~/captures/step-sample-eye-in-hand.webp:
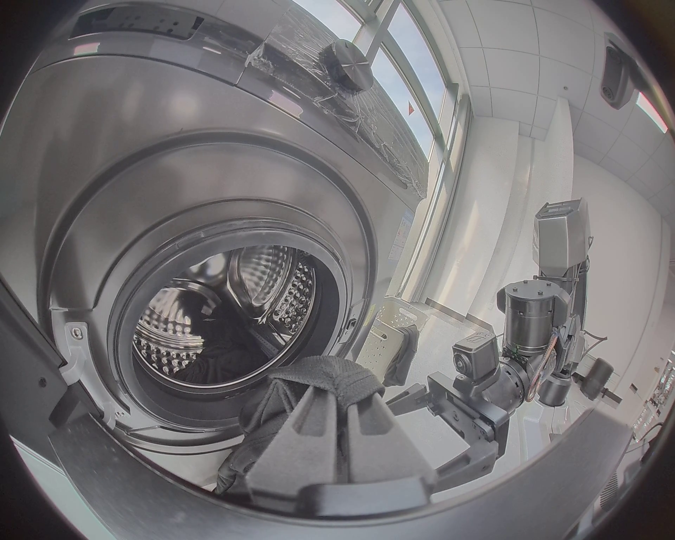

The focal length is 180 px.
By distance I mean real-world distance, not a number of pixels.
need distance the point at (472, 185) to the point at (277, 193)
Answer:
Estimated: 99.7 inches.
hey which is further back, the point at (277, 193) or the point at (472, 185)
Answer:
The point at (472, 185) is further away.
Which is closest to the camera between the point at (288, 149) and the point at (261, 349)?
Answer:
The point at (288, 149) is nearer the lens.
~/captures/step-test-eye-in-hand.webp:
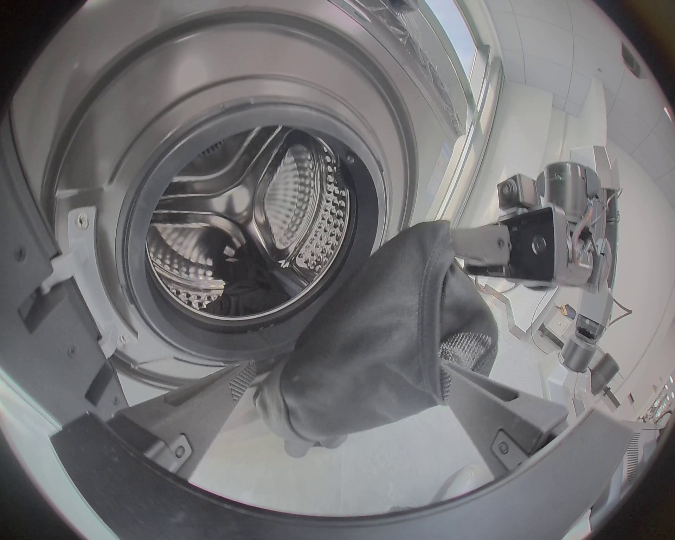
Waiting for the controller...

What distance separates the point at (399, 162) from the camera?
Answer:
The camera is 8.7 inches from the point at (399, 162).
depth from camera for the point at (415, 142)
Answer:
Estimated at 8.2 inches.
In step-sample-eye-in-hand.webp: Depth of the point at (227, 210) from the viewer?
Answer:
Maybe 5.0 inches.
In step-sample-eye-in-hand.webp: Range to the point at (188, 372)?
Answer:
Its depth is about 11.8 inches.
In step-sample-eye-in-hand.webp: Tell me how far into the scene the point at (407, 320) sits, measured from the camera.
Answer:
About 37.9 inches from the camera.
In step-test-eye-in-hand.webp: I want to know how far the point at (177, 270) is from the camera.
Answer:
14.1 inches.
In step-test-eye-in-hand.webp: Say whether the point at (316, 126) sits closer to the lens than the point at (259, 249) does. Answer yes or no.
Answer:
Yes
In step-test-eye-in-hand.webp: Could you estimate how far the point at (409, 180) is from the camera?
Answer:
10.0 inches, roughly.
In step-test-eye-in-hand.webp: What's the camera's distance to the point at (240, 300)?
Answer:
The depth is 15.3 inches.
